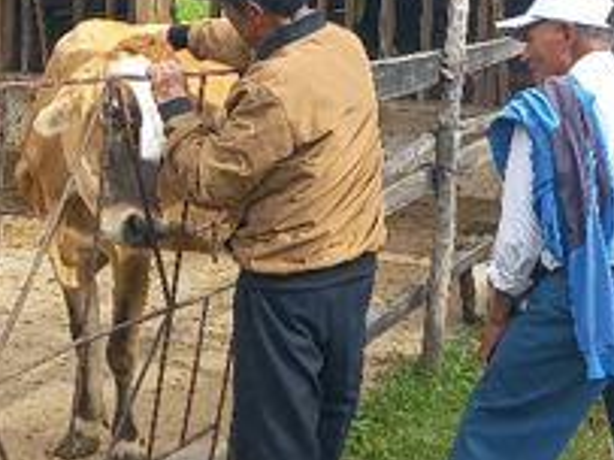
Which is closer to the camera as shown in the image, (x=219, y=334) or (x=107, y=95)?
(x=107, y=95)

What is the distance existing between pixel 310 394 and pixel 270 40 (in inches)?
37.1

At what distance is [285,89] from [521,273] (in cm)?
94

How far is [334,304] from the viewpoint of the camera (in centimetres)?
350

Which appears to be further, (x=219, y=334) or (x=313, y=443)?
(x=219, y=334)

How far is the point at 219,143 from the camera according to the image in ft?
10.7

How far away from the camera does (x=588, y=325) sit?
11.7ft

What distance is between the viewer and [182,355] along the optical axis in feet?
20.7

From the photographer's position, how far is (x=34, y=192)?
221 inches

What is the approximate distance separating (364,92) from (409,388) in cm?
236

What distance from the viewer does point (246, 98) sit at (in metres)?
3.27

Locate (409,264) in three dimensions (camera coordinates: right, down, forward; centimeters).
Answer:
(63, 21, 823)

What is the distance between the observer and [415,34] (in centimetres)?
1173

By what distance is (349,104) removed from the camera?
3.44 meters

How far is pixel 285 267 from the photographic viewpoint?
3.42 metres

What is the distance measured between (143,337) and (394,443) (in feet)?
4.97

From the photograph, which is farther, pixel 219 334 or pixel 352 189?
pixel 219 334

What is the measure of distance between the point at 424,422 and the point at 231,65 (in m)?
1.78

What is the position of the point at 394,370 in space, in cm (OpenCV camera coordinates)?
(38, 62, 589)

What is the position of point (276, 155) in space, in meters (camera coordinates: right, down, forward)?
(-0.08, -0.18, 3.24)

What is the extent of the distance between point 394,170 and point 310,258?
2.14m
